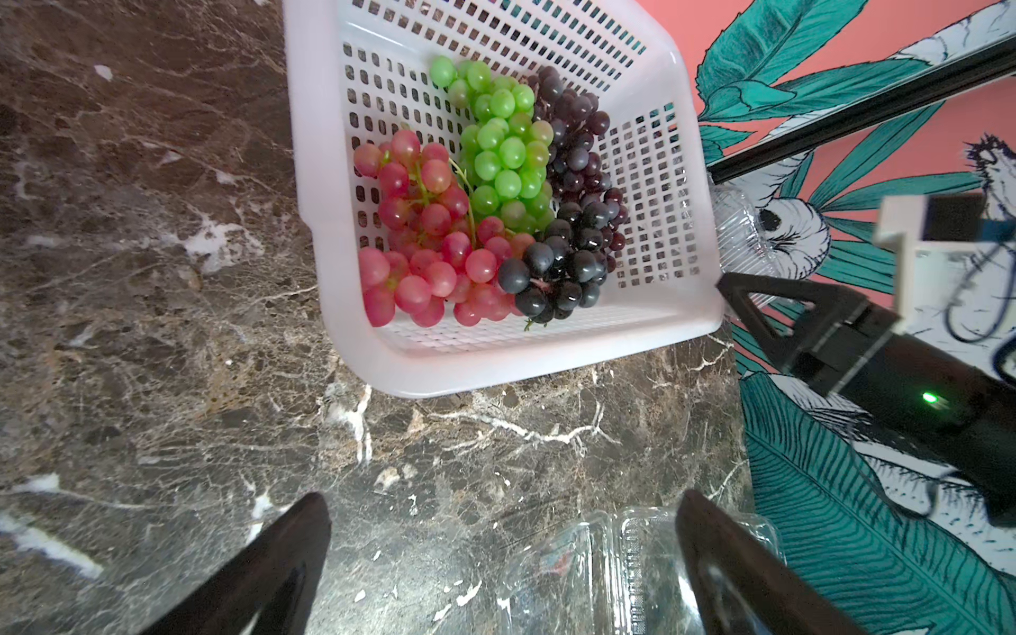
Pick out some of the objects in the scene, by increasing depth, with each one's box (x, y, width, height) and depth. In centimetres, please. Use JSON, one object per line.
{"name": "red grape bunch", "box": [354, 130, 179, 198], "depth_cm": 20.9}
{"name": "green grape bunch", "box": [430, 56, 125, 177], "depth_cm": 24.0}
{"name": "white plastic basket", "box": [284, 0, 440, 397], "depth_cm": 24.2}
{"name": "clear plastic container", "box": [497, 507, 286, 128], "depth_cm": 35.0}

